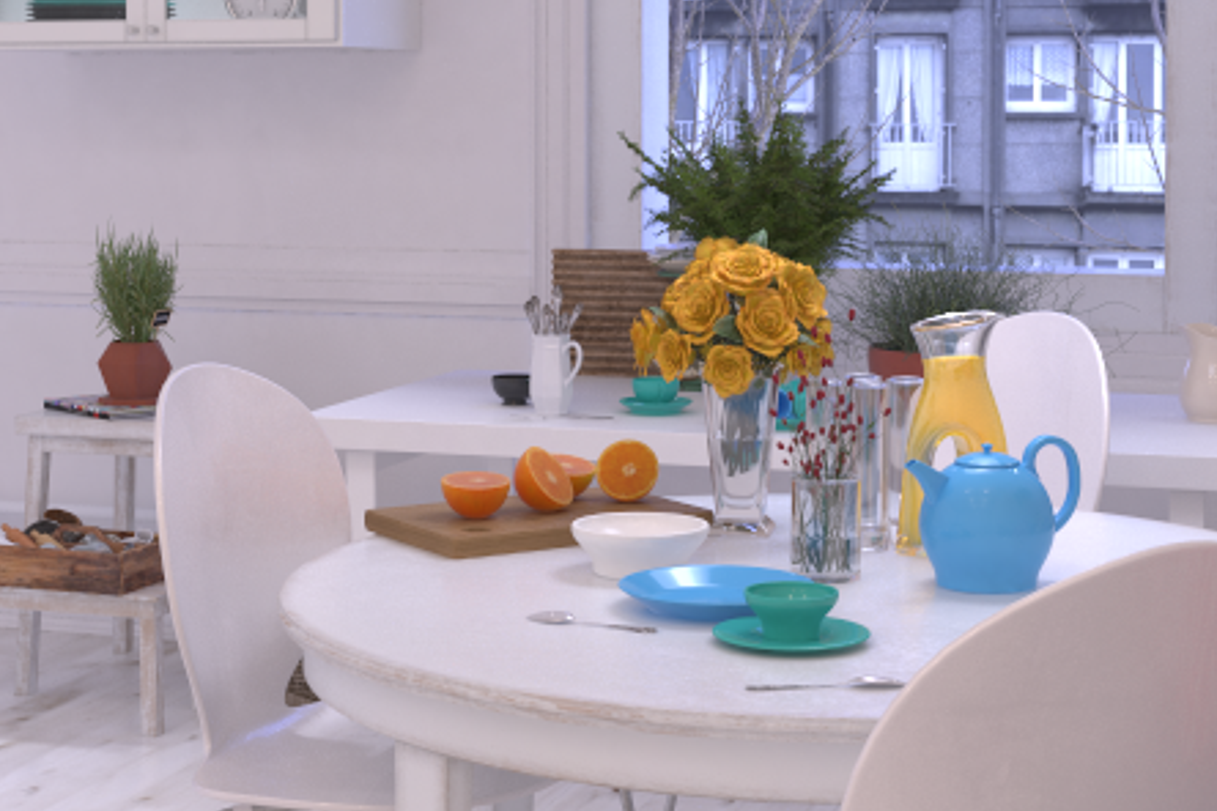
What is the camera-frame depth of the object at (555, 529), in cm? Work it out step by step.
Edges: (368, 532), (712, 514)
Physical span across the view: about 40.3 cm
Span in pixels = sqrt((712 - 368)^2 + (532 - 514)^2) = 344 px
Focal length: about 2430 px
Depth = focal length * physical span / span in pixels = 2430 * 40.3 / 344 = 284.7 cm
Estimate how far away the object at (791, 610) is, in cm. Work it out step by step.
Edges: (746, 598), (837, 598)
Physical span across the view: about 8.4 cm
Span in pixels = 837 - 746 = 91 px
Depth = focal length * physical span / span in pixels = 2430 * 8.4 / 91 = 224.3 cm
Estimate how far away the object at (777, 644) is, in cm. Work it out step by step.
Edges: (714, 637), (869, 635)
Physical span across the view: about 14.4 cm
Span in pixels = sqrt((869 - 714)^2 + (637 - 635)^2) = 155 px
Depth = focal length * physical span / span in pixels = 2430 * 14.4 / 155 = 225.8 cm
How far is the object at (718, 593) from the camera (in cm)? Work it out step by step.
Edges: (621, 579), (795, 578)
Physical span across the view: about 17.2 cm
Span in pixels = sqrt((795 - 621)^2 + (579 - 578)^2) = 174 px
Depth = focal length * physical span / span in pixels = 2430 * 17.2 / 174 = 240.2 cm
